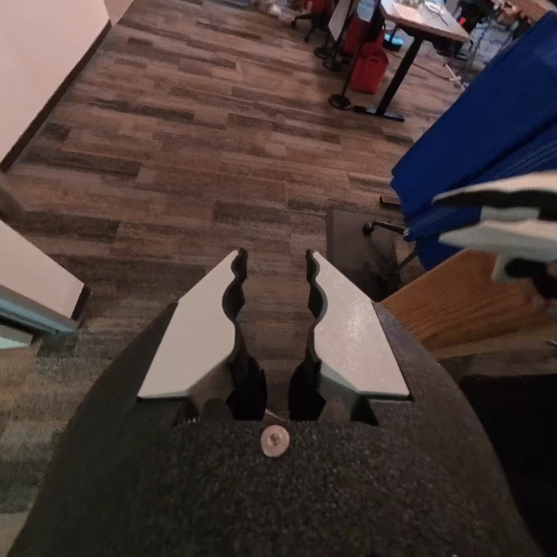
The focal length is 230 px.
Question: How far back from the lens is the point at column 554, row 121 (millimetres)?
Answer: About 706mm from the camera.

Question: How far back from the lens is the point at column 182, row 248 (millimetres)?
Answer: About 1353mm from the camera.

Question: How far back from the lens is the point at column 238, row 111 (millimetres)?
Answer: About 2054mm from the camera.

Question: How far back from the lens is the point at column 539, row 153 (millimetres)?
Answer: About 732mm from the camera.

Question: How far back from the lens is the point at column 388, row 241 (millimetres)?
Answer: About 1663mm from the camera.

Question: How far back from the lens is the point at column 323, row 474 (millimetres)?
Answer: About 45mm from the camera.

